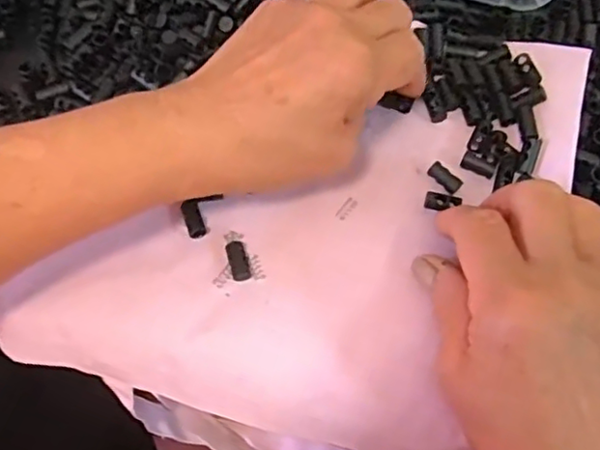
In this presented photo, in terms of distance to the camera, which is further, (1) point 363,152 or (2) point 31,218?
(1) point 363,152

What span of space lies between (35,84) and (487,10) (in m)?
0.264

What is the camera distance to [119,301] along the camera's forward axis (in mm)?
290

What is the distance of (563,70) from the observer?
13.00 inches

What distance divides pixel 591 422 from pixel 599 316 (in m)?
0.040

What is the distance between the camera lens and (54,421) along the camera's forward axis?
1.373 feet

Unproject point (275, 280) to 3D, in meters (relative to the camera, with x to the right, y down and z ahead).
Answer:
(-0.012, 0.027, 0.299)

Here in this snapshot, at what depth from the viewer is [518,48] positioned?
0.340 m

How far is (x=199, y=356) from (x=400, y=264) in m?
0.106

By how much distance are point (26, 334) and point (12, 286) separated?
0.024 metres

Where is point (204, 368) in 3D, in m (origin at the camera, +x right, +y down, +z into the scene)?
(-0.044, 0.066, 0.285)

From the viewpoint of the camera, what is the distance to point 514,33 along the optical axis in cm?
35.8

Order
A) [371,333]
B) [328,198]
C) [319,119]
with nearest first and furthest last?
[319,119], [371,333], [328,198]

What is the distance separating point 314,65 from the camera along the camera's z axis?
25.4cm

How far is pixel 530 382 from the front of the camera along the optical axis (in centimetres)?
22.4

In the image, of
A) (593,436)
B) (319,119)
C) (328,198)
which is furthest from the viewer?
(328,198)

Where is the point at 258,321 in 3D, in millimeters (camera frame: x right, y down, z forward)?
(-20, 45, 290)

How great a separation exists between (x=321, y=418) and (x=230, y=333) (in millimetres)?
57

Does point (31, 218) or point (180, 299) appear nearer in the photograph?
point (31, 218)

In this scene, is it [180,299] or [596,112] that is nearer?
[180,299]

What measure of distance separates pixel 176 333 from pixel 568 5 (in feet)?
0.990

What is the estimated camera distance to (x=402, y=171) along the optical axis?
32.7cm

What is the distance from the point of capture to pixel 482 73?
340mm
